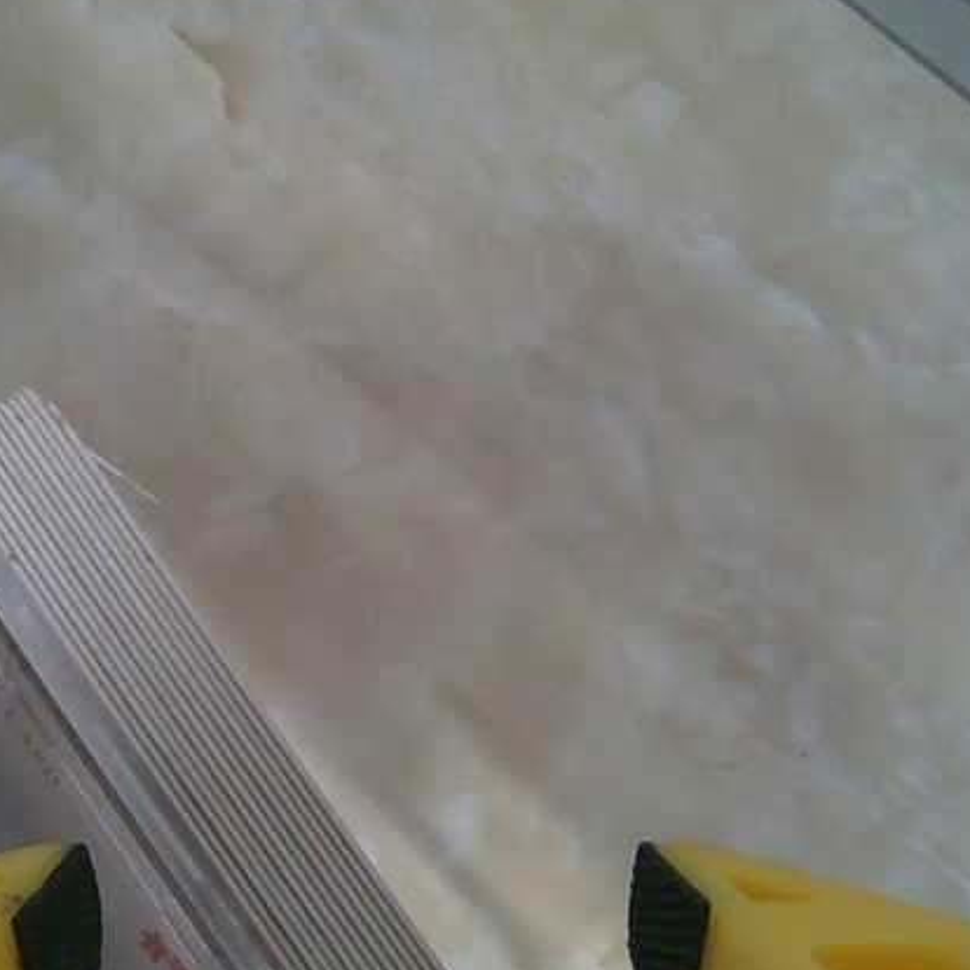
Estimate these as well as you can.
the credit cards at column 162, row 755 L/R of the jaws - Left.
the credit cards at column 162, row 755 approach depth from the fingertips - 0.005m.
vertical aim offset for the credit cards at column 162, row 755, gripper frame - 0.013m up.
